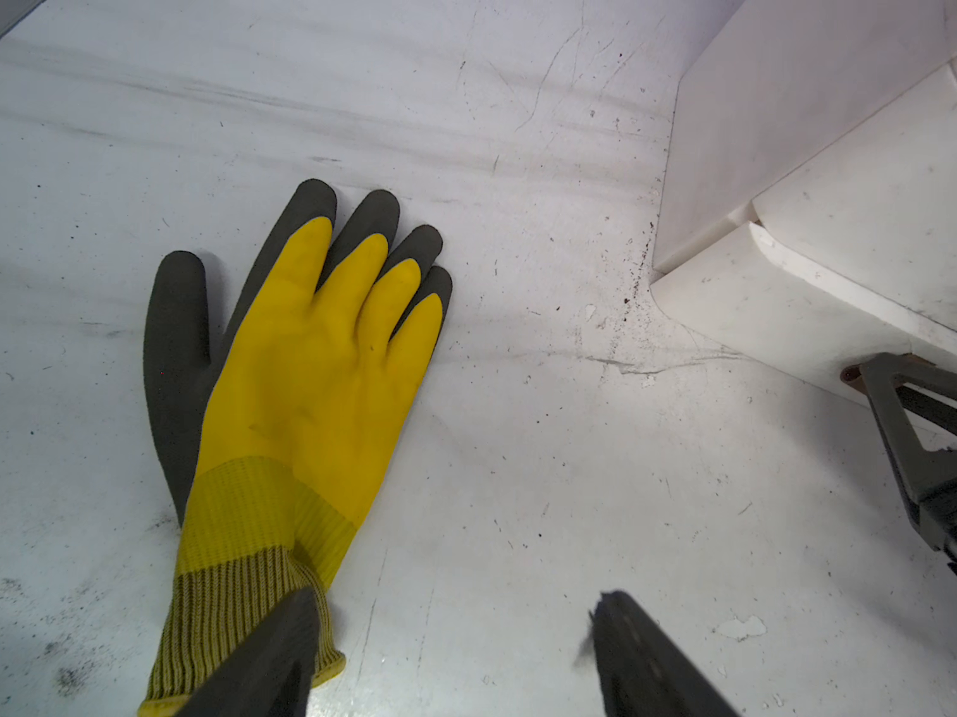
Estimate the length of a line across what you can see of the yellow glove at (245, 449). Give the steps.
Real span ≈ 10.2 cm
Endpoints: (152, 423), (378, 488)
Apparent span = √((378 - 152)² + (488 - 423)²) = 235 px
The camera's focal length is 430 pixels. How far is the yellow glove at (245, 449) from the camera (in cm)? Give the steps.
Depth = focal length · real span / apparent span = 430 · 10.2 / 235 = 18.7 cm
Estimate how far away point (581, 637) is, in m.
0.224
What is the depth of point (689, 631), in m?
0.239
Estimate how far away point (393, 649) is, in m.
0.202
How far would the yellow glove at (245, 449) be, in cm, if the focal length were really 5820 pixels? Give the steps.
Depth = focal length · real span / apparent span = 5820 · 10.2 / 235 = 252.6 cm
